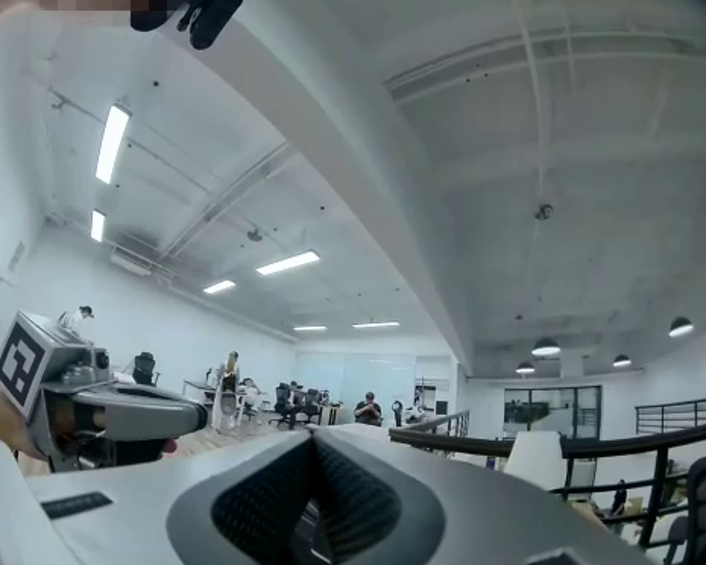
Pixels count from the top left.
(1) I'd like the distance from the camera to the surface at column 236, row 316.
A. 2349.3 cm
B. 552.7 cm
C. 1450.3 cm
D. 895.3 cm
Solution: B. 552.7 cm
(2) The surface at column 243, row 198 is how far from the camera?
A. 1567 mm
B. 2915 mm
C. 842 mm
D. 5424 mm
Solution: B. 2915 mm
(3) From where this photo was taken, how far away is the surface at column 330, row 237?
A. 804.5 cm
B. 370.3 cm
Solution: B. 370.3 cm
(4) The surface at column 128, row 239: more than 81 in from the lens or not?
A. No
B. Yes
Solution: B. Yes
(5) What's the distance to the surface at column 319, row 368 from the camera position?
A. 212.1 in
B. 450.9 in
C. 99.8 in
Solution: A. 212.1 in
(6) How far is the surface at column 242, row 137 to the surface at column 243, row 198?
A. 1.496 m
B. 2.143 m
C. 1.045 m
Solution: C. 1.045 m
